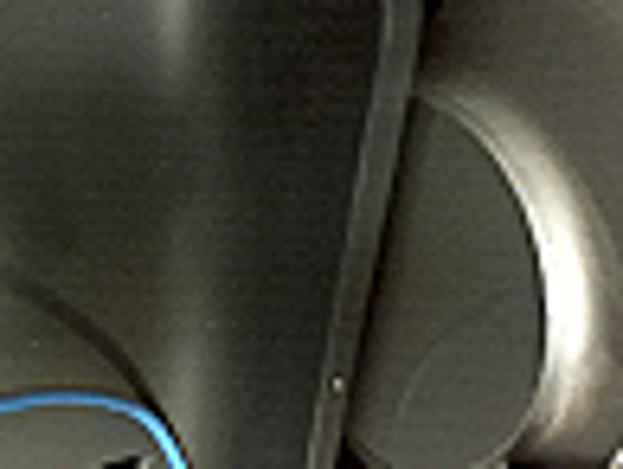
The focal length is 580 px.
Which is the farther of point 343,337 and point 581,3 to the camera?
point 343,337

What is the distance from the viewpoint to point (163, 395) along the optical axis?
0.16 meters

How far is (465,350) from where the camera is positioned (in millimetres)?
134

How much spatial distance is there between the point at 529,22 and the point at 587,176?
3.2 cm

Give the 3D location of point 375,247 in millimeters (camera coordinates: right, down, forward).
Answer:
(15, 3, 142)

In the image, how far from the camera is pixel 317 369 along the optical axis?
0.15 meters

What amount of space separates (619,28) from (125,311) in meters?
0.12

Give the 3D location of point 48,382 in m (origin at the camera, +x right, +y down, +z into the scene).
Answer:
(-0.071, 0.040, 0.145)

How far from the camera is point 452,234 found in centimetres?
13.3

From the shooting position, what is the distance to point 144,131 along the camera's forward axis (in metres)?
0.14

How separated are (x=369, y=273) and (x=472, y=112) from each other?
43 mm

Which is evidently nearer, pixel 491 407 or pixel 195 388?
pixel 491 407

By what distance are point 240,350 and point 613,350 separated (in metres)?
0.09

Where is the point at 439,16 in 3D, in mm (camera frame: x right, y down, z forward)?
(27, -48, 136)

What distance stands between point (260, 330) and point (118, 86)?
0.241 feet

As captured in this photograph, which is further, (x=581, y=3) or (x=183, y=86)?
(x=183, y=86)

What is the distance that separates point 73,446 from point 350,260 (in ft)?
0.31

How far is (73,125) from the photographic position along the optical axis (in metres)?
0.13

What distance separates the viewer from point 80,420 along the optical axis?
0.15 meters

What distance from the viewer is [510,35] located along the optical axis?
0.410ft

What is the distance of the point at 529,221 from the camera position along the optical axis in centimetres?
11.8
